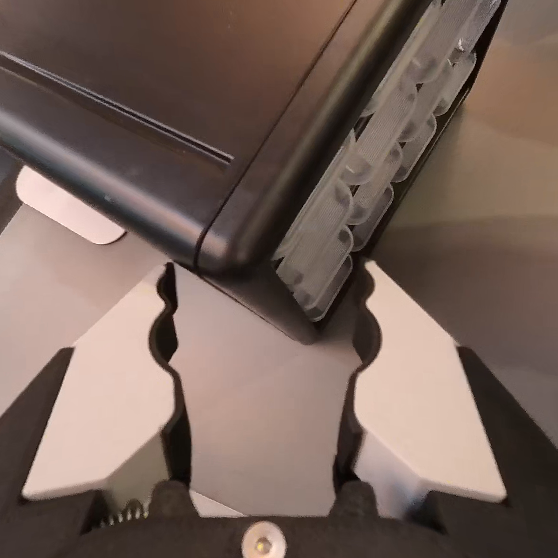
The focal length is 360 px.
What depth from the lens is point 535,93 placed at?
318 mm

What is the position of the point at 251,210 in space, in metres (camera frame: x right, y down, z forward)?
(-0.008, -0.019, 0.101)

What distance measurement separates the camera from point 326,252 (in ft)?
0.608

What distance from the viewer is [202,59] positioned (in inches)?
4.52

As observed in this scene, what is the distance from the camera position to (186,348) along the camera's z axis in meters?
0.317

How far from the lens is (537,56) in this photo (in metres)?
0.327

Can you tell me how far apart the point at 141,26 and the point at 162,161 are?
0.173 feet

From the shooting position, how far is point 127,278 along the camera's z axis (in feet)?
1.144

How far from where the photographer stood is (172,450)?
2.73 inches

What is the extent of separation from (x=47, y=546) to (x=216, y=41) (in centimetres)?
13.2

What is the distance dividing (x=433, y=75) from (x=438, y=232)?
0.148 m

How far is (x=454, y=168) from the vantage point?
0.314 m

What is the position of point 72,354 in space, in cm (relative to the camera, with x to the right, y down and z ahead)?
(-5.1, 1.9, 8.4)

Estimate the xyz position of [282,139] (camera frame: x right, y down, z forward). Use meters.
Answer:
(0.001, -0.039, 0.103)

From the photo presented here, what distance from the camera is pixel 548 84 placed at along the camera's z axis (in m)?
0.318
